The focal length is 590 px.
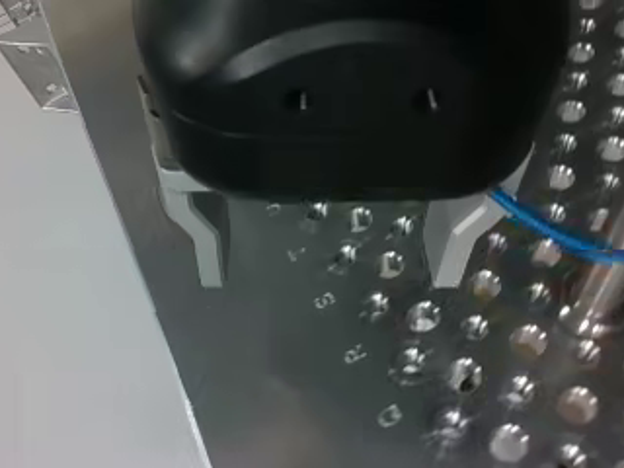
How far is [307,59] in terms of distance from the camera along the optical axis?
7.4 cm

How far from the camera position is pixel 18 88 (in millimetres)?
355

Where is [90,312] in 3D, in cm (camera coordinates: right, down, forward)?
(-10.0, 3.6, 26.2)

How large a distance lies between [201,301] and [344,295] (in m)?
0.05

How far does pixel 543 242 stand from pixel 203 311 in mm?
105

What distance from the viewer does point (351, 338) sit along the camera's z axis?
0.17 m

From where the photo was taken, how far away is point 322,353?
171 mm

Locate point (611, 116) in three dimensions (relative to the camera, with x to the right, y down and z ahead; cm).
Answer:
(9.8, -3.9, 20.2)

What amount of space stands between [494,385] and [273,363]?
0.199 ft

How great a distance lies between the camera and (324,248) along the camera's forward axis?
19.1cm

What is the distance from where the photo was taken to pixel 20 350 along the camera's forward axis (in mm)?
257

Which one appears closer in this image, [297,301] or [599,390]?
[599,390]

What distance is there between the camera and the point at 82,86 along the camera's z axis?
25.5 centimetres

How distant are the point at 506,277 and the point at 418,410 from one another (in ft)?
0.16

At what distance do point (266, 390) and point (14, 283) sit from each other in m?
0.17

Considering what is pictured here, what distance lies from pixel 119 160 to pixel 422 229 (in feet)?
0.39

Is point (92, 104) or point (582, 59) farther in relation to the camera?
point (92, 104)

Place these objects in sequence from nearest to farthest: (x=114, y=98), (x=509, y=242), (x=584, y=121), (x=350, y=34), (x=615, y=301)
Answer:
(x=350, y=34) < (x=615, y=301) < (x=509, y=242) < (x=584, y=121) < (x=114, y=98)

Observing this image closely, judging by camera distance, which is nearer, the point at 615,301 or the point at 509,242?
the point at 615,301

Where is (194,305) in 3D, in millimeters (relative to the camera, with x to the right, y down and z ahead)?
(-38, 23, 186)

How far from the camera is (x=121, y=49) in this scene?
0.870 feet

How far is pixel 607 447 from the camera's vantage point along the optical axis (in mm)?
147

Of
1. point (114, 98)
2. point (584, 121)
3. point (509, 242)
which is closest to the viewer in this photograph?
point (509, 242)
